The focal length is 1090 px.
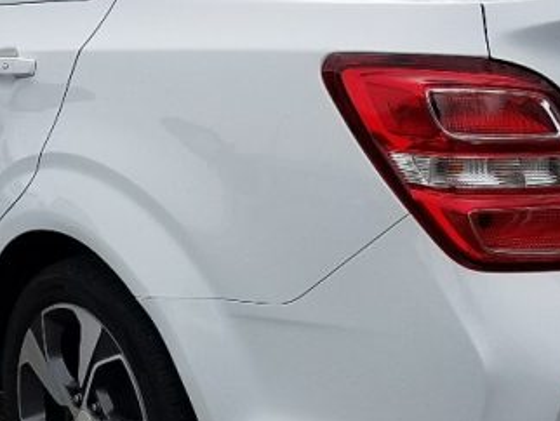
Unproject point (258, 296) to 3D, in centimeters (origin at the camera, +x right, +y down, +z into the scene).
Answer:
(-4, 15, 187)

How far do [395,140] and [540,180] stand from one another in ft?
0.77

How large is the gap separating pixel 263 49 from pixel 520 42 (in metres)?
0.45

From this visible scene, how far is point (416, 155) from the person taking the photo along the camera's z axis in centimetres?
169

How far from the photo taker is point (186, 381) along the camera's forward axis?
1987 mm

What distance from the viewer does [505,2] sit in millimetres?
1733

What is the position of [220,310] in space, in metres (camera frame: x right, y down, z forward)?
(-0.11, 0.18, 1.92)

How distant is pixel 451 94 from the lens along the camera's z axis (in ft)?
5.56

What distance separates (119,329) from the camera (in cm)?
211

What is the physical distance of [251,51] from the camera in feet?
6.24

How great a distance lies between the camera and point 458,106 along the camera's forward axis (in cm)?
169

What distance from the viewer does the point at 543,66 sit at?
1.69 m

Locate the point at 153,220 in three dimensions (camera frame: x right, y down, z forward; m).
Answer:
(-0.23, 0.02, 2.01)

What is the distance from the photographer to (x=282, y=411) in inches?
74.2
